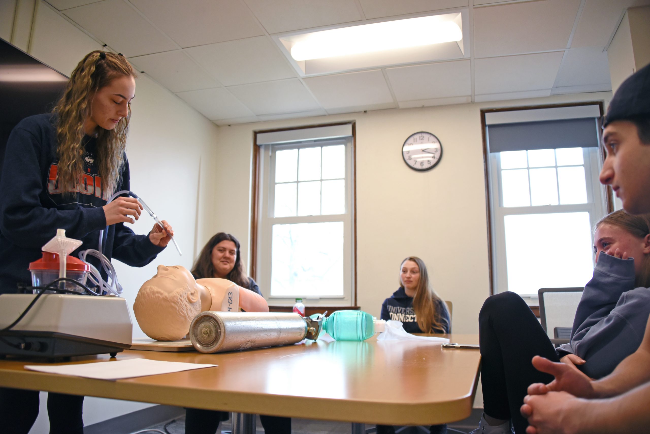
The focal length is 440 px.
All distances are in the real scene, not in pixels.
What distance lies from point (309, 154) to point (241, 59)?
4.64 feet

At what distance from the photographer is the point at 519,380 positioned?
2.98 ft

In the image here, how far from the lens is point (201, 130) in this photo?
171 inches

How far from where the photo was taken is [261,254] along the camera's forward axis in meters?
4.50

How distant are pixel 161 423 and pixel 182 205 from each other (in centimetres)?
180

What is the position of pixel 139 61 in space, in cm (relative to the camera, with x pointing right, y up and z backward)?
(-142, 119, -336)

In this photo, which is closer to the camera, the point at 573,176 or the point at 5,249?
the point at 5,249

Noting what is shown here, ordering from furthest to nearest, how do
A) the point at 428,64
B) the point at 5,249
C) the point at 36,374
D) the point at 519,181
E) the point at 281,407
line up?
the point at 519,181
the point at 428,64
the point at 5,249
the point at 36,374
the point at 281,407

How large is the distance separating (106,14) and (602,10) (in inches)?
123

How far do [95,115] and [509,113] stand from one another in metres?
3.63

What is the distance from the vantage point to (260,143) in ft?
14.9

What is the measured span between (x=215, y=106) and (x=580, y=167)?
11.1 ft

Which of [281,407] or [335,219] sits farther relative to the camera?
[335,219]

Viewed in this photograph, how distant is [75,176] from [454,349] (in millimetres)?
1163

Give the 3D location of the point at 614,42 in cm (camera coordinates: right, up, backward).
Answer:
(200, 120, -303)

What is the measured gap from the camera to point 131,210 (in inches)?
44.2

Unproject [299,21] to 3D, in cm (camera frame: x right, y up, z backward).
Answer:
(-17, 129, -290)

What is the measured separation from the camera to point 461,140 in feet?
13.2

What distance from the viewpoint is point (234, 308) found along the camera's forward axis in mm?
1384

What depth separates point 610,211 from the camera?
3.65 meters

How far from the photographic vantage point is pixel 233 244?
119 inches

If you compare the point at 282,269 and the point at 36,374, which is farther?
the point at 282,269

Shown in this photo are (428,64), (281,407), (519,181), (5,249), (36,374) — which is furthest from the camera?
(519,181)
